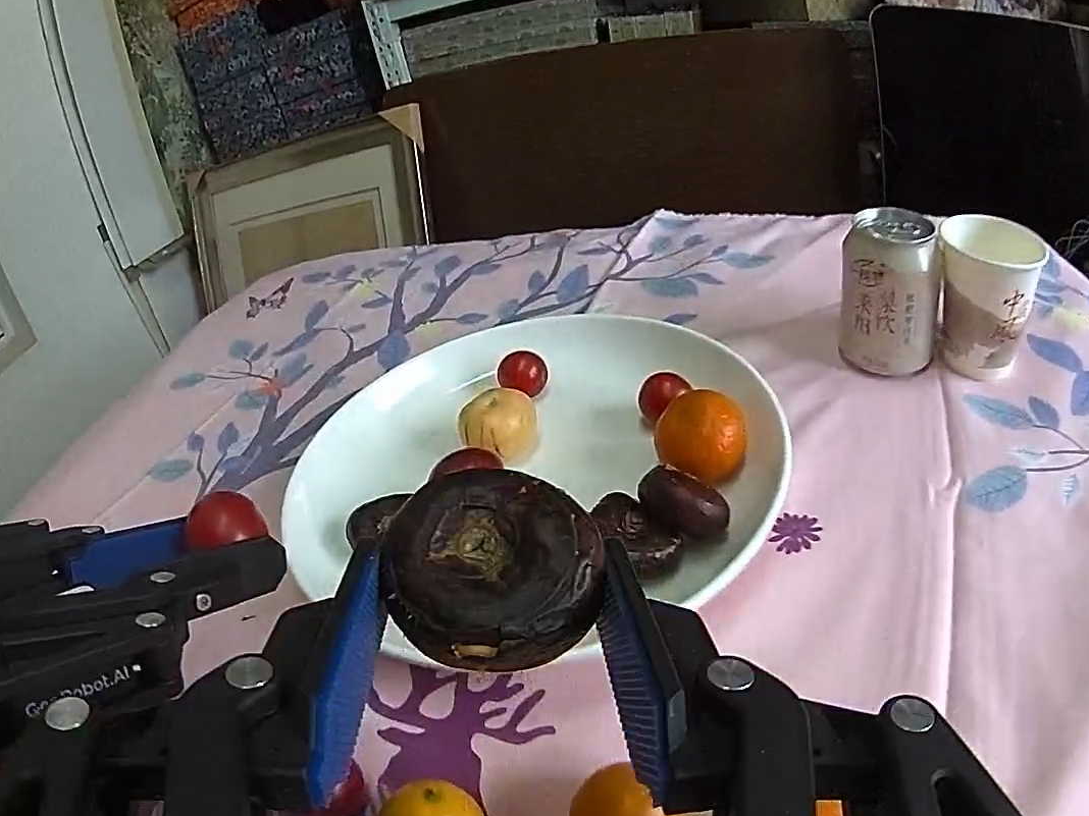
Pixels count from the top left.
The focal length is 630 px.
would the dark brown fruit near x=490, y=559 be more than 0.95 inches across
Reply YES or NO.
YES
Tell me the distance between the camera and the dark brown fruit near x=490, y=559.
4.3 inches
Which lies at a shorter distance from the camera: the white plate or the drink can?
the drink can
